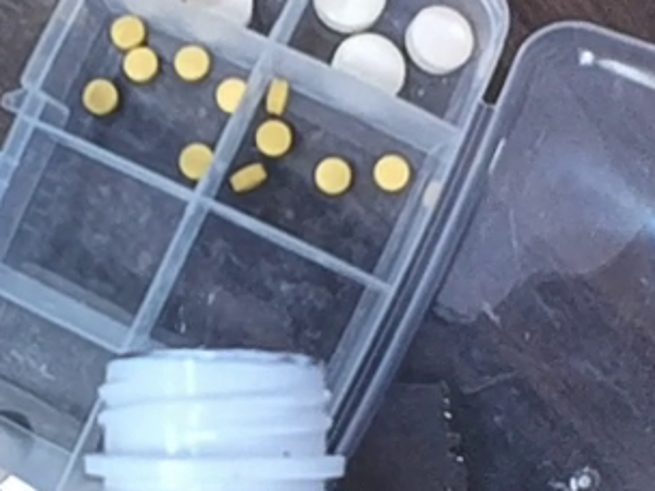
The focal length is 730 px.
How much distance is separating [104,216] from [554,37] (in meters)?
0.09

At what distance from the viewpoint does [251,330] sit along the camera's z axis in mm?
121

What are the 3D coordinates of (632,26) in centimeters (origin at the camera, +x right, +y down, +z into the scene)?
(6.0, -4.2, 13.0)

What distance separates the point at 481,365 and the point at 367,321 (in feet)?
0.08

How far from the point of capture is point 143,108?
0.391ft

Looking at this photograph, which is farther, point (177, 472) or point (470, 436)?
point (470, 436)

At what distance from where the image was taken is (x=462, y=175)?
122 mm

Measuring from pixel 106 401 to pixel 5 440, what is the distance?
0.05 metres

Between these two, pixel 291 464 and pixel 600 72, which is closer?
pixel 291 464

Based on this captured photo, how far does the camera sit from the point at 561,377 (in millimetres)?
127

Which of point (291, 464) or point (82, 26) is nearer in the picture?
point (291, 464)

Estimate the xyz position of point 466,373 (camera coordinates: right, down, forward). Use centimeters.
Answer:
(2.5, 2.2, 12.5)

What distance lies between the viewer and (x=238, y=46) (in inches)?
4.39

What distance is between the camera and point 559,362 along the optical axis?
127 mm

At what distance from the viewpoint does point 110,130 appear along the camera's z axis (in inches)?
4.68

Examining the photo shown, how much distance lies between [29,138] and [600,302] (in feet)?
0.34

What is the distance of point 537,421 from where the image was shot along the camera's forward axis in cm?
12.7

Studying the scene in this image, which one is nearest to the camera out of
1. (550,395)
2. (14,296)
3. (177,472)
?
(177,472)

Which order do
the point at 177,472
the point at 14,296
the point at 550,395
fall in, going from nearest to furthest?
the point at 177,472 → the point at 14,296 → the point at 550,395

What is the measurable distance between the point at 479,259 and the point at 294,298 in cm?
3.3

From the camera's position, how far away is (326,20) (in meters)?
0.12

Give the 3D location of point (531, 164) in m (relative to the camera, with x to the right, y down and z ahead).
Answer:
(0.036, -0.014, 0.127)

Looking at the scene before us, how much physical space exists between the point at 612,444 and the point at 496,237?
4.5 centimetres
